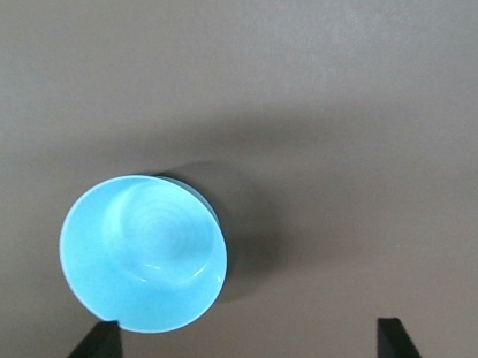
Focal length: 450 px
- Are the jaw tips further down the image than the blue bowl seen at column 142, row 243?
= yes
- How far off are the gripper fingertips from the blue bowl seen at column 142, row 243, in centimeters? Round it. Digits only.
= 22
